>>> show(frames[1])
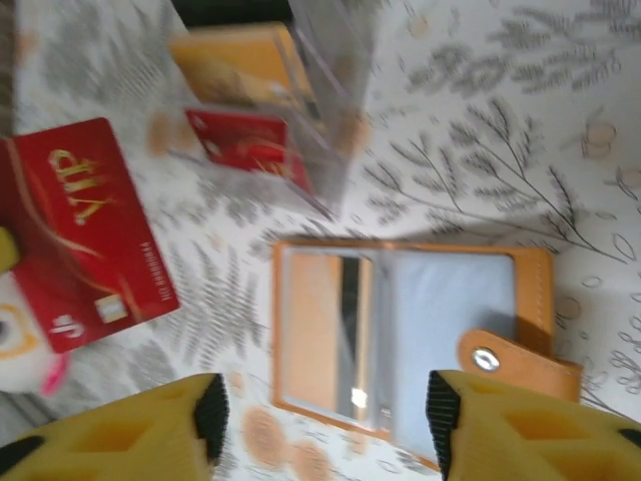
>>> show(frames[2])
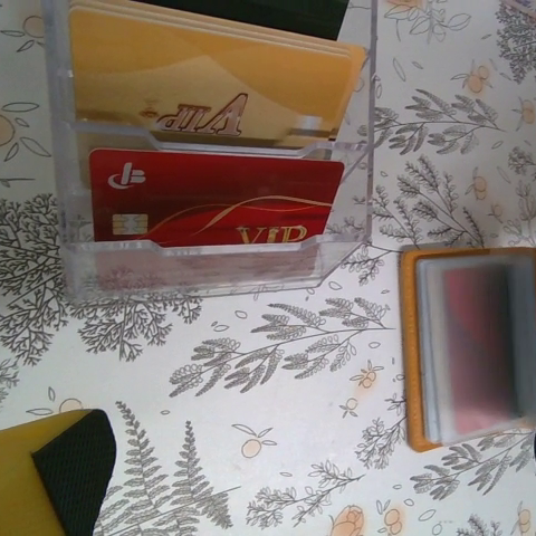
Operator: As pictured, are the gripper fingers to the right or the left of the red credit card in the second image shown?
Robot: Right
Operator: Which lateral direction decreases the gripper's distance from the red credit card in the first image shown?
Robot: Left
